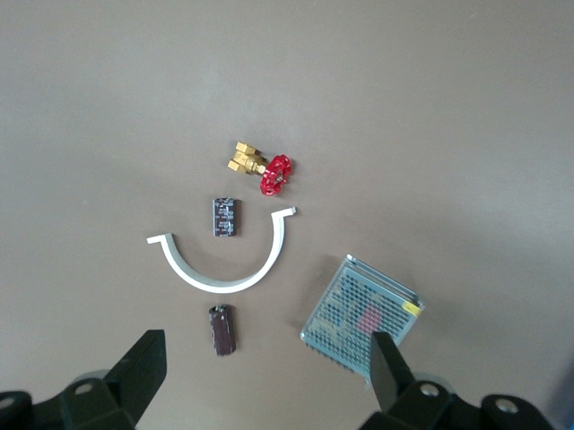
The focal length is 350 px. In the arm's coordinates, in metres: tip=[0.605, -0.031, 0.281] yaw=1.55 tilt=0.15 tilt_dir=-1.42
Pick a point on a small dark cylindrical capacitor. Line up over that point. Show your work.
Small dark cylindrical capacitor: pixel (220, 313)
Where the gripper would land: (315, 241)
Offset right in the image ≈ -0.126 m
Offset up in the image ≈ -0.096 m
Image right, in the arm's axes = (cos(yaw), sin(yaw)) = (cos(1.55), sin(1.55)) = (0.021, 1.000)
Image up, in the arm's axes = (-sin(yaw), cos(yaw)) = (-1.000, 0.021)
Move = offset right · image right + offset up · image up = -0.126 · (0.021, 1.000) + (-0.096) · (-1.000, 0.021) = (0.093, -0.128) m
Target = tip + move = (0.605, -0.031) + (0.093, -0.128) = (0.698, -0.159) m
Length of the move = √(0.093² + (-0.128)²) = 0.158 m
Already lined up (within 0.02 m)? 0.158 ≥ 0.02, so no
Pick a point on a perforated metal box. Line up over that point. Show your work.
Perforated metal box: pixel (361, 304)
Where the gripper would land: (315, 241)
Offset right in the image ≈ 0.057 m
Offset up in the image ≈ -0.068 m
Image right, in the arm's axes = (cos(yaw), sin(yaw)) = (cos(1.55), sin(1.55)) = (0.021, 1.000)
Image up, in the arm's axes = (-sin(yaw), cos(yaw)) = (-1.000, 0.021)
Move = offset right · image right + offset up · image up = 0.057 · (0.021, 1.000) + (-0.068) · (-1.000, 0.021) = (0.069, 0.056) m
Target = tip + move = (0.605, -0.031) + (0.069, 0.056) = (0.674, 0.025) m
Length of the move = √(0.069² + 0.056²) = 0.089 m
Already lined up (within 0.02 m)? 0.089 ≥ 0.02, so no
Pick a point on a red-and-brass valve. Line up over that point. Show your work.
Red-and-brass valve: pixel (246, 161)
Where the gripper would land: (315, 241)
Offset right in the image ≈ -0.080 m
Offset up in the image ≈ 0.102 m
Image right, in the arm's axes = (cos(yaw), sin(yaw)) = (cos(1.55), sin(1.55)) = (0.021, 1.000)
Image up, in the arm's axes = (-sin(yaw), cos(yaw)) = (-1.000, 0.021)
Move = offset right · image right + offset up · image up = -0.080 · (0.021, 1.000) + 0.102 · (-1.000, 0.021) = (-0.104, -0.078) m
Target = tip + move = (0.605, -0.031) + (-0.104, -0.078) = (0.501, -0.109) m
Length of the move = √((-0.104)² + (-0.078)²) = 0.130 m
Already lined up (within 0.02 m)? 0.130 ≥ 0.02, so no
